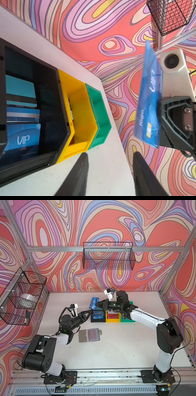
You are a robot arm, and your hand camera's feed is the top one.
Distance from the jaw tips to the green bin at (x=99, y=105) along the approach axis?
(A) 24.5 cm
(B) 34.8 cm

B

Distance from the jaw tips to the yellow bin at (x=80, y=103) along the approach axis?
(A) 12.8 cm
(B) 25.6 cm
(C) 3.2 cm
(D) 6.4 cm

B

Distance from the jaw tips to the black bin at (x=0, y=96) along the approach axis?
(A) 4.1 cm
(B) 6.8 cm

B

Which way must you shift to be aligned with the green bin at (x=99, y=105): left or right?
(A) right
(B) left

B

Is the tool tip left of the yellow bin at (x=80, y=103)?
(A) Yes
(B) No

B

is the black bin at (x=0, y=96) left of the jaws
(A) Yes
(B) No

A

